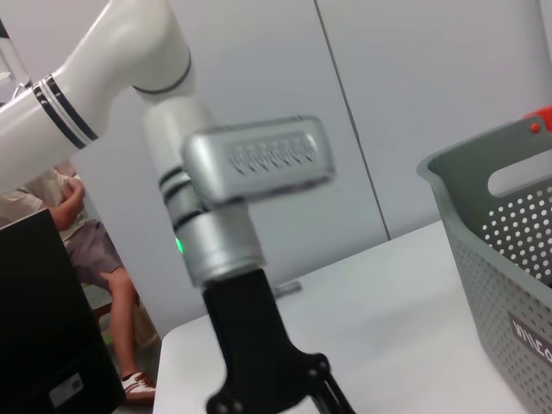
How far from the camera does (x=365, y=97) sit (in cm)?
73.9

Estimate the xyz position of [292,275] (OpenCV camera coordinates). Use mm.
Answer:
(18, 102, 818)

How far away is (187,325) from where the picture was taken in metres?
0.78

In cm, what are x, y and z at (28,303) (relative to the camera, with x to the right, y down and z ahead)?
(-34.9, 12.9, 73.0)

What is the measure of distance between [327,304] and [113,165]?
353 millimetres

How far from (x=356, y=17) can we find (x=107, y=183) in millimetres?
412

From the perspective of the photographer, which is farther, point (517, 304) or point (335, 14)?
point (335, 14)

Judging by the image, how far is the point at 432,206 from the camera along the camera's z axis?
0.81m

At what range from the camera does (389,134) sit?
30.00 inches

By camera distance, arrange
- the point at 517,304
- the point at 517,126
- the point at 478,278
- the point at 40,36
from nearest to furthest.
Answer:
the point at 517,304 → the point at 478,278 → the point at 517,126 → the point at 40,36

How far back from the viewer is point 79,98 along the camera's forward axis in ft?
1.32

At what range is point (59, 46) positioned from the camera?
67.5 centimetres

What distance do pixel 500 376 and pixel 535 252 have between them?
0.438ft

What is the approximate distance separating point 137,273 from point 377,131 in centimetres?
41.5

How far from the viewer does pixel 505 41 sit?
0.73 metres

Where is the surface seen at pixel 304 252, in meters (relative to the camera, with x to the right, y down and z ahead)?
(0.037, 0.065, 0.808)

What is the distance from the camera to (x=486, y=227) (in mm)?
509

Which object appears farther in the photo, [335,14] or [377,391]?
[335,14]

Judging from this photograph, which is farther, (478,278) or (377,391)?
(377,391)

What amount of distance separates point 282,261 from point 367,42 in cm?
34.2

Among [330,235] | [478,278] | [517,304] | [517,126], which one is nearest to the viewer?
[517,304]

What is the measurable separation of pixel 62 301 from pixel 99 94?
1.521 feet

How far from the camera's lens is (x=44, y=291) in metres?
0.75
